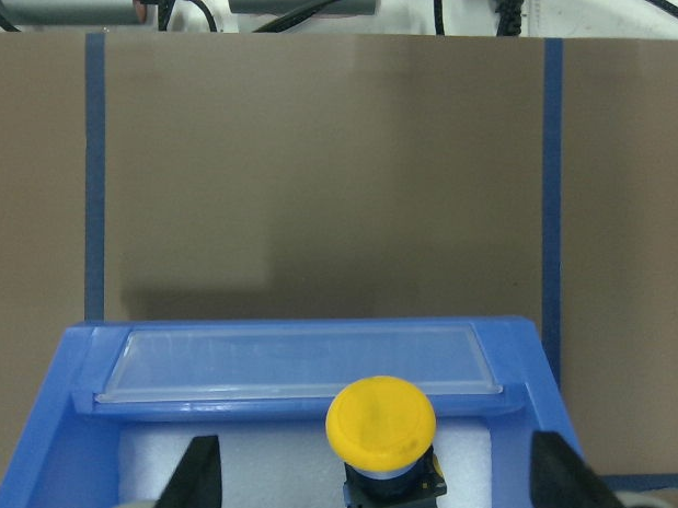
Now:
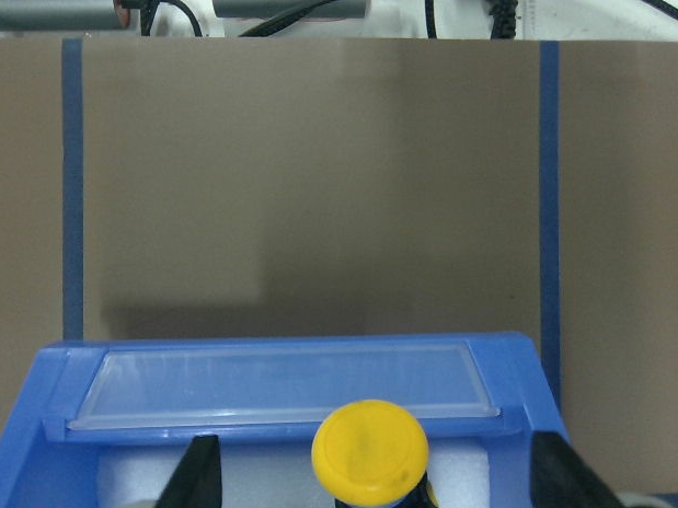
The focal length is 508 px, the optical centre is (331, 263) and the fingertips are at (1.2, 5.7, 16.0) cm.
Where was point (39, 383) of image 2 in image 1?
[67, 360]
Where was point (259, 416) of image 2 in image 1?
[275, 391]
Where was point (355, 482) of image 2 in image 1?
[367, 449]
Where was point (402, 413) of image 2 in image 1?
[411, 388]
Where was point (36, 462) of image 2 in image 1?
[66, 433]
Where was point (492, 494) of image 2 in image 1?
[493, 470]
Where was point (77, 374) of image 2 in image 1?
[103, 352]
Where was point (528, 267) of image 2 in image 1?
[530, 256]
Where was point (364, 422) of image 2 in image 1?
[375, 396]
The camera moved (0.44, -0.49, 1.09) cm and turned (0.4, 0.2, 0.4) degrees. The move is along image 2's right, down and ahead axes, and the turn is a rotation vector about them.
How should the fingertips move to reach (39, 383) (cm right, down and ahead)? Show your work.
Match in image 1: (67, 360)
Lens distortion: small
Without the rotation = (67, 360) rotated by (-0.4, -0.2, -0.4) degrees = (65, 366)
Shift in x = 65 - 39 = 26 px
Pixels from centre = 65 - 331 = -266 px
Depth = (focal length · move right - pixels from centre · move ahead) / shift = (508 · 0.44 - (-266) · 1.09) / 26 = (223.52 - (-289.94)) / 26 = 513.46 / 26 = 19.7 cm
Right of the camera = (x - centre x) · depth / focal length = (39 - 331) · 19.7 / 508 = -11.3 cm
Down from the camera = (y - centre y) · depth / focal length = (383 - 263) · 19.7 / 508 = 4.7 cm
From the fingertips = (right, down, depth) - fingertips = (-11.3, 4.7, 19.7) - (1.2, 5.7, 16.0) = (-12.5, -1.0, 3.7) cm
Between the fingers? no
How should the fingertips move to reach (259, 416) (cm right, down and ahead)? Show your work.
Match in image 1: (275, 391)
Lens distortion: small
Without the rotation = (275, 391) rotated by (-0.4, -0.2, -0.4) degrees = (274, 395)
Shift in y = 395 - 416 = -21 px
Pixels from centre = 395 - 263 = 132 px
Depth = (focal length · move down - pixels from centre · move ahead) / shift = (508 · (-0.49) - 132 · 1.09) / (-21) = (-248.92 - 143.88) / (-21) = -392.8 / (-21) = 18.7 cm
Right of the camera = (x - centre x) · depth / focal length = (259 - 331) · 18.7 / 508 = -2.7 cm
Down from the camera = (y - centre y) · depth / focal length = (416 - 263) · 18.7 / 508 = 5.6 cm
From the fingertips = (right, down, depth) - fingertips = (-2.7, 5.6, 18.7) - (1.2, 5.7, 16.0) = (-3.9, -0.1, 2.7) cm
Between the fingers? no
